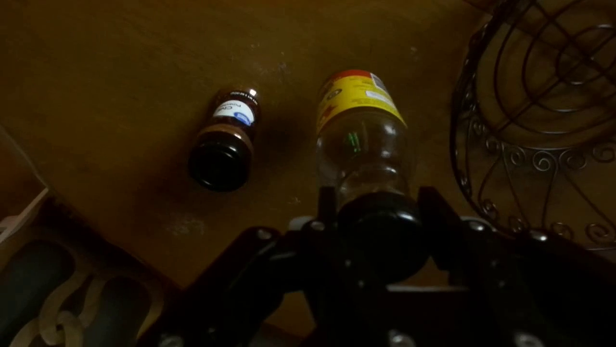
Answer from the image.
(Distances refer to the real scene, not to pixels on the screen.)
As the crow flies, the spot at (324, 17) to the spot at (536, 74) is 8.5 in.
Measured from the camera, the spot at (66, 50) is 13.6 in away.
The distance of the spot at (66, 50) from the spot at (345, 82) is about 11.2 in.
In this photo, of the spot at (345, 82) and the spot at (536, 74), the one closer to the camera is the spot at (345, 82).
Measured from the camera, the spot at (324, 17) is 12.8 in away.
